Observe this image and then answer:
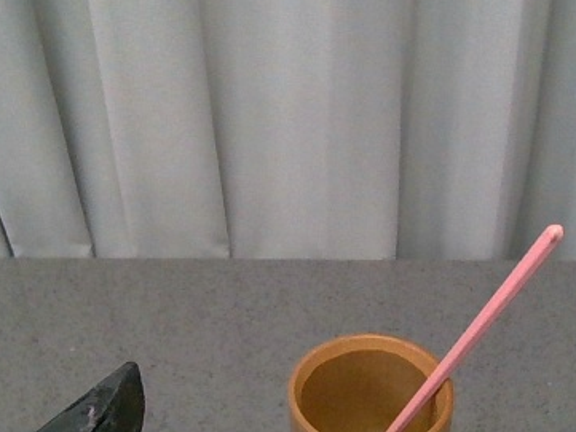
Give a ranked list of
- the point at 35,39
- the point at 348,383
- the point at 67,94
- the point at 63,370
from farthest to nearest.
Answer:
the point at 67,94 → the point at 35,39 → the point at 63,370 → the point at 348,383

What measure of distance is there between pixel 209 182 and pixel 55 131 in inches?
5.79

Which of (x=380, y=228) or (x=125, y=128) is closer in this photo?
(x=125, y=128)

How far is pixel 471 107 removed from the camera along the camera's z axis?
576 mm

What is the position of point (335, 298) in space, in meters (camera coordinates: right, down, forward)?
(0.045, 0.076, 0.582)

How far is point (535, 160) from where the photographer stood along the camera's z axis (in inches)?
25.09

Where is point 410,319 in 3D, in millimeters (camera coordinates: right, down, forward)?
(109, 91, 552)

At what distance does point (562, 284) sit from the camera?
58.8cm

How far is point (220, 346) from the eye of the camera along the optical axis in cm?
53.2

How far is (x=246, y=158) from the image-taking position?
62.3cm

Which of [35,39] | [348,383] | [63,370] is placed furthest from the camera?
[35,39]

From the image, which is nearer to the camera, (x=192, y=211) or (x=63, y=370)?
(x=63, y=370)

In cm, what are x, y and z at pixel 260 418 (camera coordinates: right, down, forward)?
(-1.9, 14.8, 46.0)

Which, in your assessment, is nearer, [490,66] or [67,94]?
[490,66]

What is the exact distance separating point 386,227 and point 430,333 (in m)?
0.136

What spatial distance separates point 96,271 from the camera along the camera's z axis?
639 millimetres

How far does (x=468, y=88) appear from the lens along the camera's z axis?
569 millimetres

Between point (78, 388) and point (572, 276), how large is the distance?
1.493ft

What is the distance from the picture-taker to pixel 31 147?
1.964ft

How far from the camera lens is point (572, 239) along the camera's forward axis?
0.647m

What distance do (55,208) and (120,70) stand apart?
166mm

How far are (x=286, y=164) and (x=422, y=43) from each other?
16.8 cm

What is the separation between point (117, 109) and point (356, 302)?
0.272 m
